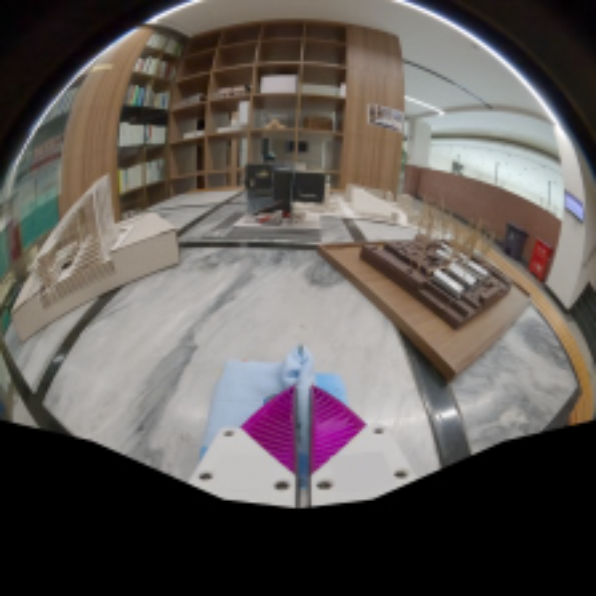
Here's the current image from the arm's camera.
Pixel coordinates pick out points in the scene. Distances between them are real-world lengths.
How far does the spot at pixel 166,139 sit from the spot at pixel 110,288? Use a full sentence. Measured point to point, the spot at pixel 110,288 and the spot at pixel 166,139 are 116.9 inches apart.
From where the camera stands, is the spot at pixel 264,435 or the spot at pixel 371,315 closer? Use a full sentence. In the comparison between the spot at pixel 264,435 and the spot at pixel 371,315, the closer to the camera is the spot at pixel 264,435.
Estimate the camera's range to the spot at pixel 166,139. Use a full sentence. From the viewpoint of this photo, the spot at pixel 166,139 is 83.0 inches away.
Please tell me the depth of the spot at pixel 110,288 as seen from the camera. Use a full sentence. The camera depth at the spot at pixel 110,288 is 15.3 inches.
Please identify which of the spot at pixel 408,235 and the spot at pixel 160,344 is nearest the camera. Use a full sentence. Out of the spot at pixel 408,235 and the spot at pixel 160,344, closest to the camera is the spot at pixel 160,344.
